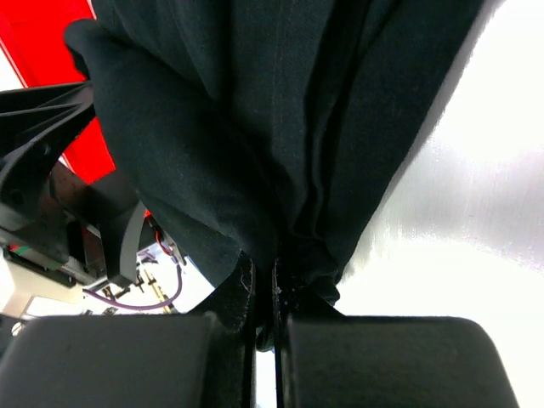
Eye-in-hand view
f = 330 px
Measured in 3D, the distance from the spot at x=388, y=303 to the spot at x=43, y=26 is 344mm.
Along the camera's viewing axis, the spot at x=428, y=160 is 96mm out.
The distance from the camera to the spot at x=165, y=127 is 135mm.
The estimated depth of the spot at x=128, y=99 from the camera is 145mm.
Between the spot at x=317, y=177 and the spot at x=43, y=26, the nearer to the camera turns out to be the spot at x=317, y=177.
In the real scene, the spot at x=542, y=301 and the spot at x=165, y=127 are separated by 137mm, point to point.
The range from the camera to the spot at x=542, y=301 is 87mm.
